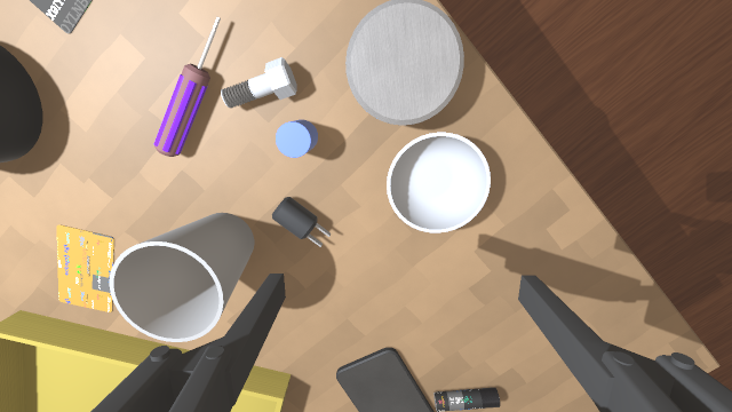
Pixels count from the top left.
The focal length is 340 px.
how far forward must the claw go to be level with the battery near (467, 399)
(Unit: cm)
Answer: Something like 15.6 cm.
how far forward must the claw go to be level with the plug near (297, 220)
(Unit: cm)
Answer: Something like 14.7 cm.
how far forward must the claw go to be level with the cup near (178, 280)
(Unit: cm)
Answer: Something like 12.6 cm.
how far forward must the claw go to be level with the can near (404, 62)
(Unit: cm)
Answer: Something like 13.5 cm.
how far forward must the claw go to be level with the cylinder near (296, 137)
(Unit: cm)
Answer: Something like 13.6 cm.
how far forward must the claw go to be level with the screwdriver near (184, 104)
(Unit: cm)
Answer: Something like 15.0 cm.
